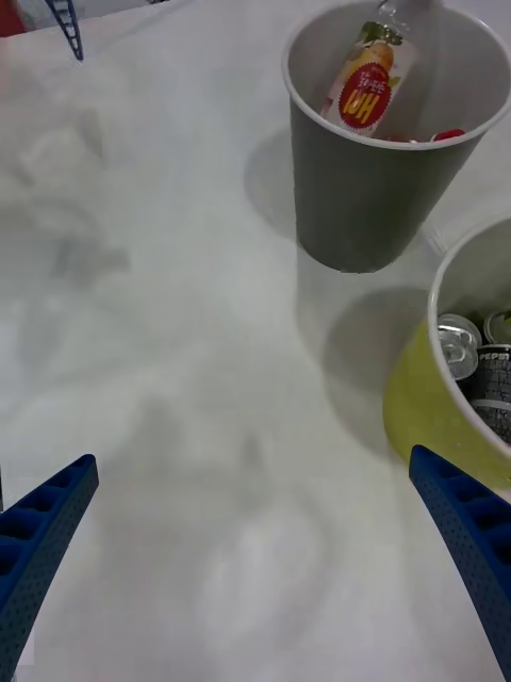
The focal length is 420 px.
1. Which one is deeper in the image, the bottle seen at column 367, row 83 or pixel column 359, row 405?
Pixel column 359, row 405.
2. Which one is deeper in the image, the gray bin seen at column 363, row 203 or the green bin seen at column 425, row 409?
The gray bin.
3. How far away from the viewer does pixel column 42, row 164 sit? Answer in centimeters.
60.4 centimeters.
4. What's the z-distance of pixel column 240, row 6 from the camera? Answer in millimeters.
804 millimeters.
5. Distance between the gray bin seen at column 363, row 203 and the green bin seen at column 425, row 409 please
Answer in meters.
0.212 meters.
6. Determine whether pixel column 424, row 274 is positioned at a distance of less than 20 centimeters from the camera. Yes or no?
No.
